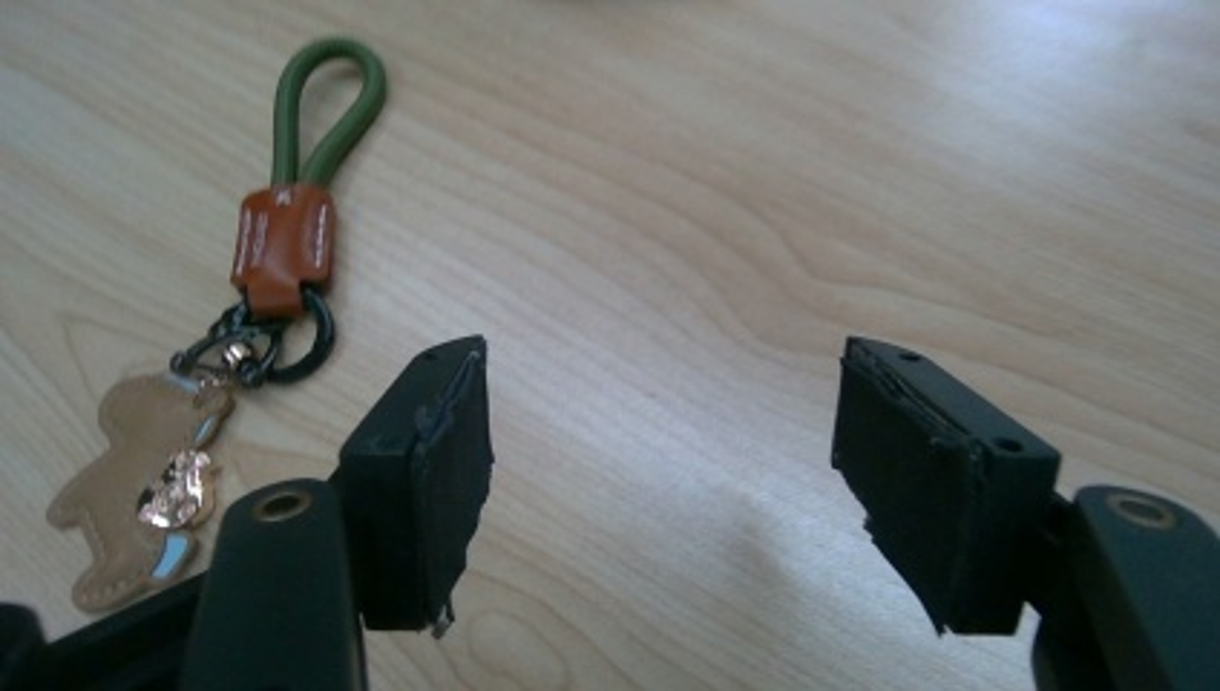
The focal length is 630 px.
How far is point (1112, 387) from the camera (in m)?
0.15
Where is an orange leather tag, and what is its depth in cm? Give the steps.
Location: (286, 231)
Endpoints: (237, 246), (331, 254)
Apparent span = √((331 − 237)² + (254 − 246)²) = 94 px
Actual span ≈ 2.6 cm
Depth = focal length × actual span ÷ apparent span = 630 × 2.6 ÷ 94 = 17.4 cm
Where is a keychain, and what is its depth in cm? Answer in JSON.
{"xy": [136, 496], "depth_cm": 15.4}
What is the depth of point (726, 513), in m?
0.15
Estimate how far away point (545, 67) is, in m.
0.21
